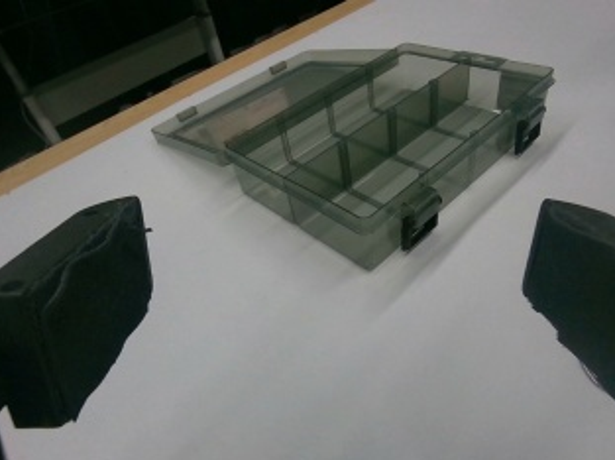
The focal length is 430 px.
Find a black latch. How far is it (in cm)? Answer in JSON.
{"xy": [419, 221], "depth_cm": 23.0}
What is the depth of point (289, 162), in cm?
33.6
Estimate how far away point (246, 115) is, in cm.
40.4
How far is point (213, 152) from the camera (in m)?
0.33
